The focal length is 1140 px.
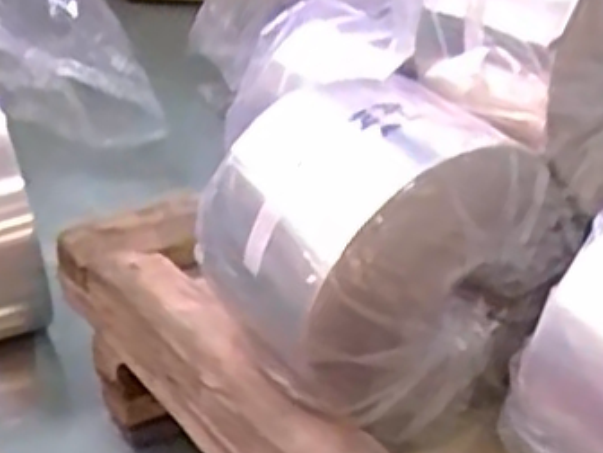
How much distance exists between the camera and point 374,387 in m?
0.782

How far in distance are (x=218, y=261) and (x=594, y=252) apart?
0.921ft

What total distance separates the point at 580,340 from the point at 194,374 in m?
0.299

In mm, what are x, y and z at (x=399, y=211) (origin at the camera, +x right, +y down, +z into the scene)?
(66, -10, 762)

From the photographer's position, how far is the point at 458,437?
2.749 feet

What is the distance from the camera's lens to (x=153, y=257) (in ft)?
3.373

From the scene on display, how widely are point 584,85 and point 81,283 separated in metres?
0.472

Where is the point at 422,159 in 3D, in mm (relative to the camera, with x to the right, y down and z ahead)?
(86, -48, 807)

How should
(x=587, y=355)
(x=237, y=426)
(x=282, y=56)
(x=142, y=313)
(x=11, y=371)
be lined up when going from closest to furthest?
(x=587, y=355) → (x=237, y=426) → (x=142, y=313) → (x=282, y=56) → (x=11, y=371)

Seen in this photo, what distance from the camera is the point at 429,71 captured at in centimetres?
90.0

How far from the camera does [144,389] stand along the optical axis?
1018 mm

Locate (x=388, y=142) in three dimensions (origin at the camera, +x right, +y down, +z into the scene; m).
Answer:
(0.064, -0.061, 0.828)

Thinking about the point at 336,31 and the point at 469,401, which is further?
the point at 336,31

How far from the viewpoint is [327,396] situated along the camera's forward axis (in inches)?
31.91

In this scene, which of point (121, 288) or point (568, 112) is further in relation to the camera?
point (121, 288)

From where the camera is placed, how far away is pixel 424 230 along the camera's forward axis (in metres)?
0.774

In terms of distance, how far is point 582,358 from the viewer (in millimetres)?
750

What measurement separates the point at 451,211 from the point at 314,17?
306 mm

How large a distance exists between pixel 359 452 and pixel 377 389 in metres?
0.051

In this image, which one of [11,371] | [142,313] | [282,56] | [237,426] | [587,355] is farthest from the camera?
[11,371]

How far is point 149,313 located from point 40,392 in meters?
0.344

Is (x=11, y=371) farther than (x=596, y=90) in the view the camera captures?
Yes

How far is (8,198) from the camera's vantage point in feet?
3.698
